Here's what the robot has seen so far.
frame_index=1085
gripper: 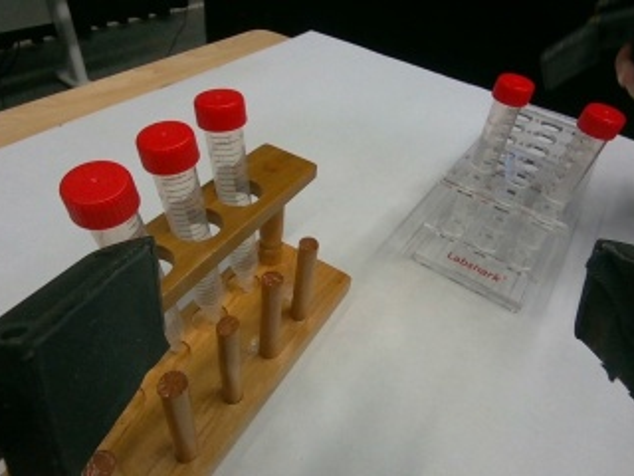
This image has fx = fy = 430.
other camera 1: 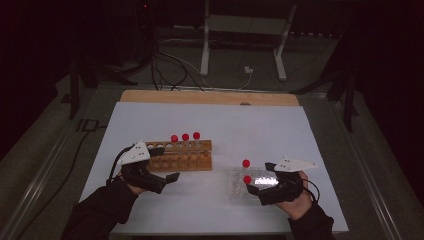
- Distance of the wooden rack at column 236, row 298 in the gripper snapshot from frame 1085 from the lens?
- Looks like 0.251m.
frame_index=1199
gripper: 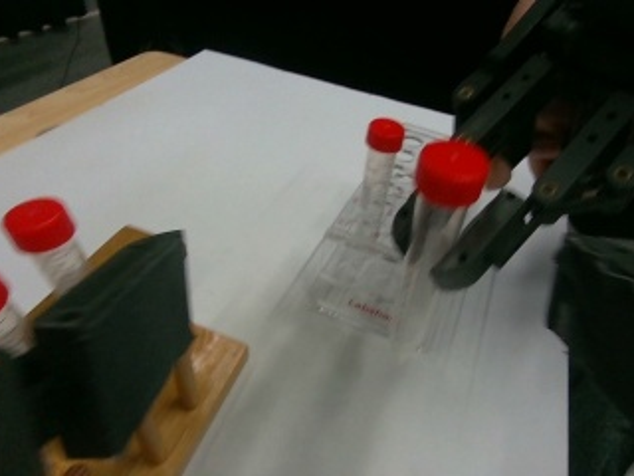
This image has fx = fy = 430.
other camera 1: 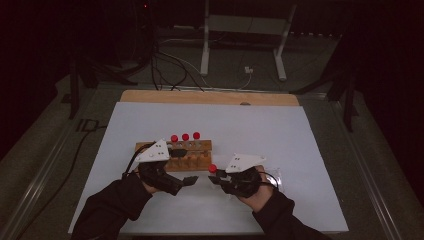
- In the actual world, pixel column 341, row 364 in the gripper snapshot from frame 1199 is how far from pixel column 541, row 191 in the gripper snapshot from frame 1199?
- I get 0.170m.
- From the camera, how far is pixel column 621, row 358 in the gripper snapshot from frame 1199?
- Depth: 0.070m.
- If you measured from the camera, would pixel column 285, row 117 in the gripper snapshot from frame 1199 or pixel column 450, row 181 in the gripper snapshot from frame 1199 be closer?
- The closer one is pixel column 450, row 181 in the gripper snapshot from frame 1199.
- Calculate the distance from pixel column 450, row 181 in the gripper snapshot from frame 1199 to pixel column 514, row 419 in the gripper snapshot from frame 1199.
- Approximately 0.195m.
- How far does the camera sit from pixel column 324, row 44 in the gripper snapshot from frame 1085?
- 0.610m or so.
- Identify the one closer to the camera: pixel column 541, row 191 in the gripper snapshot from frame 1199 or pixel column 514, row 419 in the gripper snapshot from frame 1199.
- Pixel column 541, row 191 in the gripper snapshot from frame 1199 is nearer.
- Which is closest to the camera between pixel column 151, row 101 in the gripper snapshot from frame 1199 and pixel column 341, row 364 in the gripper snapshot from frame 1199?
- The nearer one is pixel column 341, row 364 in the gripper snapshot from frame 1199.
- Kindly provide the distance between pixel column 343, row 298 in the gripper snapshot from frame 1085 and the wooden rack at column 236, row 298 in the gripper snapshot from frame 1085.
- ~0.068m
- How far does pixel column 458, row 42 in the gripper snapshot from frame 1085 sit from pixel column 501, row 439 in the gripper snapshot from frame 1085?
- Around 0.952m, point to point.
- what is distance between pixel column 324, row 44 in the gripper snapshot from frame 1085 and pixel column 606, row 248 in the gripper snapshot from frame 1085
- Close to 0.600m.
